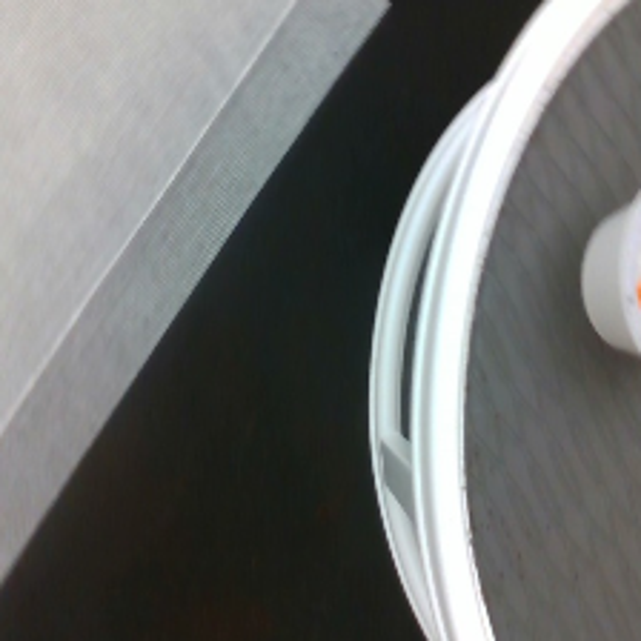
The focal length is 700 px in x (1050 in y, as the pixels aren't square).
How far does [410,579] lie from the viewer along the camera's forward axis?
425 millimetres

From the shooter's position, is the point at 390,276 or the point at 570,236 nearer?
the point at 570,236

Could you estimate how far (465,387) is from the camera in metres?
0.279

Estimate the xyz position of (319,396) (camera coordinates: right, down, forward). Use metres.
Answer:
(-0.007, 0.032, 0.444)

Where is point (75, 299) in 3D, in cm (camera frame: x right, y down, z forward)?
(-15.7, -0.9, 43.5)

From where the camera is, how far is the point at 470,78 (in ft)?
1.499

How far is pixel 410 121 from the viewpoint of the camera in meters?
0.454

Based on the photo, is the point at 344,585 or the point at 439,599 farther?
the point at 344,585

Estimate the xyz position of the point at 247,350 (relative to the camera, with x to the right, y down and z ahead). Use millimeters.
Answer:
(-53, 12, 442)

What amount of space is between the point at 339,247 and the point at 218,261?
7.6 centimetres

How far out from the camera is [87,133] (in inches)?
17.28

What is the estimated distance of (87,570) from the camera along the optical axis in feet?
1.411

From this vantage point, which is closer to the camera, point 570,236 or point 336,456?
point 570,236

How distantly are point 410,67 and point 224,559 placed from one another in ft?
0.786

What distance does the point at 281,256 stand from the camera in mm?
445

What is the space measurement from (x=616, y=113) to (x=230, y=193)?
0.240m

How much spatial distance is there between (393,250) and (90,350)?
0.628ft

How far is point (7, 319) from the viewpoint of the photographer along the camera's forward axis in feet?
1.418

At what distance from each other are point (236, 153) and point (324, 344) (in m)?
0.099

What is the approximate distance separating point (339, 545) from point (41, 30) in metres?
0.282

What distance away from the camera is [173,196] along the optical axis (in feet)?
1.449
